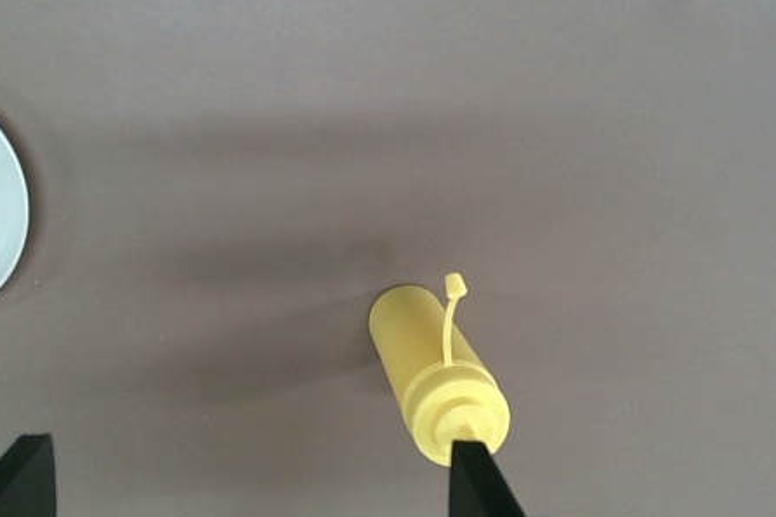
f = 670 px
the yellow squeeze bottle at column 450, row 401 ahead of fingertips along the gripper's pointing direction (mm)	232
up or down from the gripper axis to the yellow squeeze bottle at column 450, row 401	down
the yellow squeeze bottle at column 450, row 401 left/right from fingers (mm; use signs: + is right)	+102
